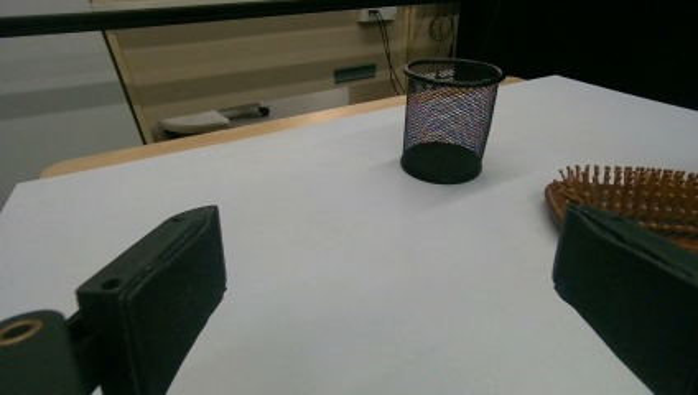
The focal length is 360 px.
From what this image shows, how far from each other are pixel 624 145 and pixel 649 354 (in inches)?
17.29

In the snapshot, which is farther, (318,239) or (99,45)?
(99,45)

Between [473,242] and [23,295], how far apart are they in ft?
1.02

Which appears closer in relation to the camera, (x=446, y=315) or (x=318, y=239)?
(x=446, y=315)

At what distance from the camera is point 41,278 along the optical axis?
24.5cm

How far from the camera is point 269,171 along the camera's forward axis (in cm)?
36.8

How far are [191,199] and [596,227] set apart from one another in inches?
12.51

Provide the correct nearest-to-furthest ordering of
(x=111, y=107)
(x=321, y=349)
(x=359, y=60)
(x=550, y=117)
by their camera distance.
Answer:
(x=321, y=349)
(x=550, y=117)
(x=111, y=107)
(x=359, y=60)

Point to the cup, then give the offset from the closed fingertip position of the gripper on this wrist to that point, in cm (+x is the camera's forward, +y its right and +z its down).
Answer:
[448, 119], offset (19.5, 7.6, -7.4)

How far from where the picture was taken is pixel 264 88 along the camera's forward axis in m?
1.46

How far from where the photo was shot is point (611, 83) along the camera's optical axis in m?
1.28

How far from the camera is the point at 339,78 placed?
1.59 m

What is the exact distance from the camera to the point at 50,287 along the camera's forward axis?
0.24m

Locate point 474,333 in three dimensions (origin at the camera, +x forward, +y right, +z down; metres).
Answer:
(0.202, 0.072, 0.078)

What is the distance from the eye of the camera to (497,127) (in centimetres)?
46.0

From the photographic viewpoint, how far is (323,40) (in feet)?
4.81

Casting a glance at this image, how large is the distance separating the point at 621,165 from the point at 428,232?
9.67 inches

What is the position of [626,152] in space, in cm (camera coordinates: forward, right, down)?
(39.2, 30.9, -5.0)
